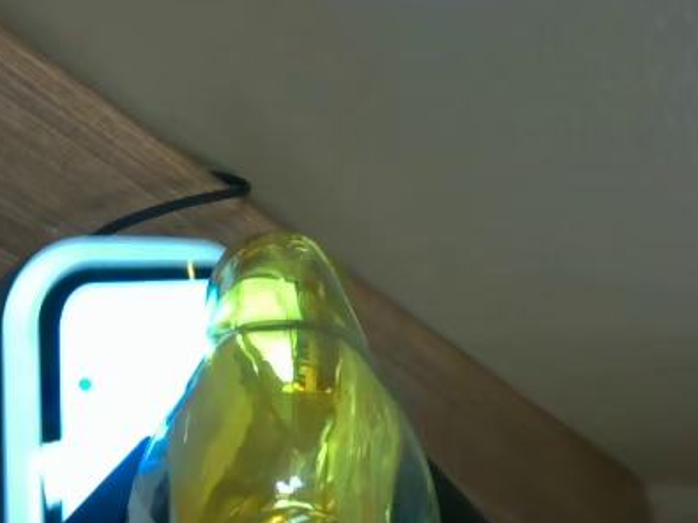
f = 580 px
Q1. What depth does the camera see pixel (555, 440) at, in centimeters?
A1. 57.9 centimeters

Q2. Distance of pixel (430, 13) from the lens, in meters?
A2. 0.230 meters

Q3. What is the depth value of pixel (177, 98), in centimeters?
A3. 27.8 centimeters

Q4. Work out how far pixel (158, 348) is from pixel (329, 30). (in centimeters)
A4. 15.1 centimeters

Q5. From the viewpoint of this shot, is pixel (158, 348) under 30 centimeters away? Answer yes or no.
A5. yes

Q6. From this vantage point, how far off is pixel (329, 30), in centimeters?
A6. 24.0 centimeters

